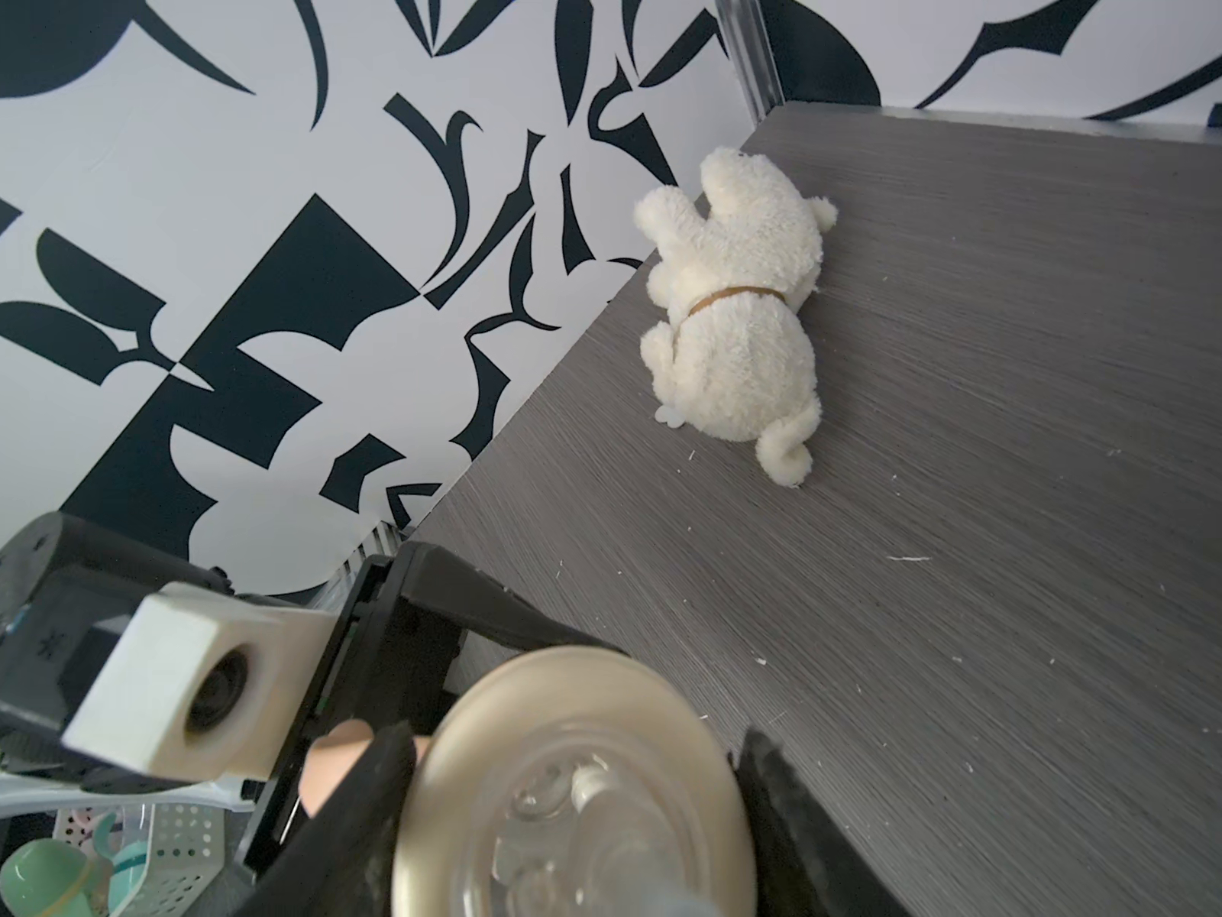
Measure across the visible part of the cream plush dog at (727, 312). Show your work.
True size ~ 22.9 cm
Edges: (717, 437), (740, 153)
Apparent size = sqrt((740 - 717)**2 + (437 - 153)**2) = 285 px
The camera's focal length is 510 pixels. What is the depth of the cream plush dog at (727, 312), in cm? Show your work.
Distance = focal length * true size / apparent size = 510 * 22.9 / 285 = 41.0 cm
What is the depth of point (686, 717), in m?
0.09
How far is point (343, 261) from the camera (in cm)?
53.7
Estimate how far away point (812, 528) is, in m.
0.38
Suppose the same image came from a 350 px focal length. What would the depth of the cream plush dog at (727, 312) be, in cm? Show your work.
Distance = focal length * true size / apparent size = 350 * 22.9 / 285 = 28.1 cm
